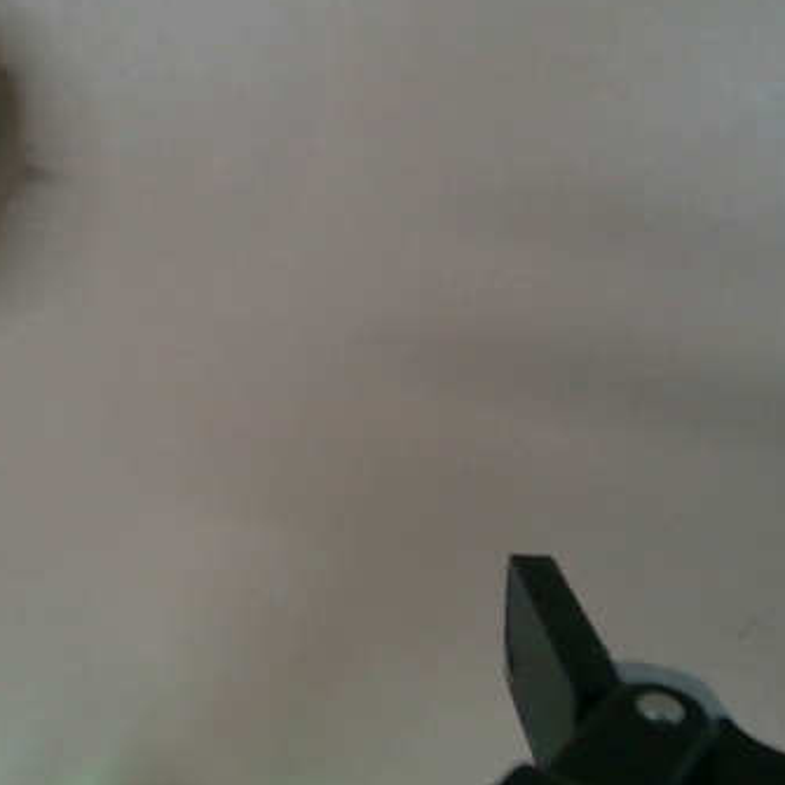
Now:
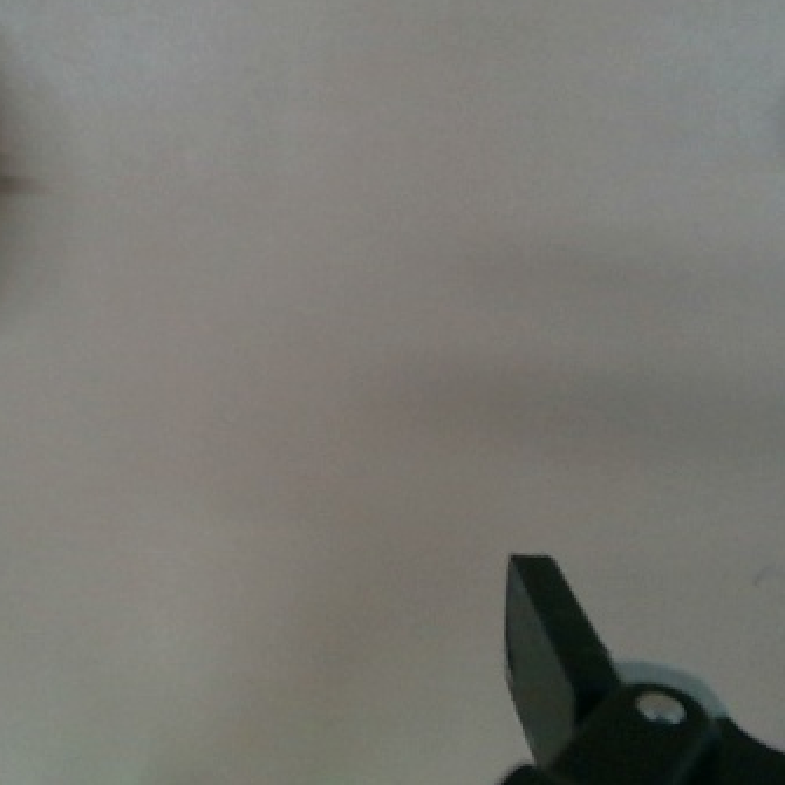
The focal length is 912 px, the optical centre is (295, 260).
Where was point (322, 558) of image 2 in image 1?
[313, 569]
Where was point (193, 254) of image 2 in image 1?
[211, 260]
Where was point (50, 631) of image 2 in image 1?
[39, 612]
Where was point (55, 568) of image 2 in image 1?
[49, 552]
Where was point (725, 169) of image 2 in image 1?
[760, 226]
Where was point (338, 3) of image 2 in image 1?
[382, 20]
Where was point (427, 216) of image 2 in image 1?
[451, 245]
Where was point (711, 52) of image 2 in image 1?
[760, 106]
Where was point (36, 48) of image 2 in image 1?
[70, 37]
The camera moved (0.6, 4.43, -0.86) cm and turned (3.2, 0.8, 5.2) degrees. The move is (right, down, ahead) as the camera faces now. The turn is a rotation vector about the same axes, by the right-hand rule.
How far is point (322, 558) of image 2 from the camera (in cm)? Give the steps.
In image 1: (313, 569)
Lens distortion: small
Without the rotation = (313, 569) rotated by (-3.2, -0.8, -5.2) degrees = (331, 624)
Disparity in y = 624 - 558 = 66 px
Pixels from centre = 624 - 260 = 364 px
Depth = (focal length * move down - pixels from centre * move ahead) / disparity = (912 * 4.43 - 364 * (-0.86)) / 66 = (4040.16 - (-313.04)) / 66 = 4353.2 / 66 = 66.0 cm
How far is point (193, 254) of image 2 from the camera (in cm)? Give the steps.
In image 1: (211, 260)
Lens distortion: small
Without the rotation = (211, 260) rotated by (-3.2, -0.8, -5.2) degrees = (201, 319)
Disparity in y = 319 - 254 = 65 px
Pixels from centre = 319 - 260 = 59 px
Depth = (focal length * move down - pixels from centre * move ahead) / disparity = (912 * 4.43 - 59 * (-0.86)) / 65 = (4040.16 - (-50.74)) / 65 = 4090.9 / 65 = 62.9 cm
